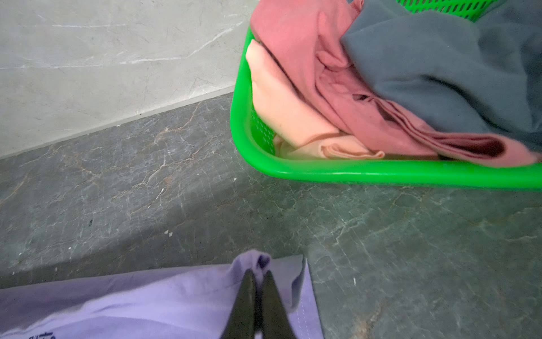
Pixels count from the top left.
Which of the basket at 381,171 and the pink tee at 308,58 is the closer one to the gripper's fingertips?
the basket

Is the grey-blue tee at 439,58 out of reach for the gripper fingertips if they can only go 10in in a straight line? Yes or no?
no

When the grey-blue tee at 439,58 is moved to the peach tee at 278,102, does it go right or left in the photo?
left

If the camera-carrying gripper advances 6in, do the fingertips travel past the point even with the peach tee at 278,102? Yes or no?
yes

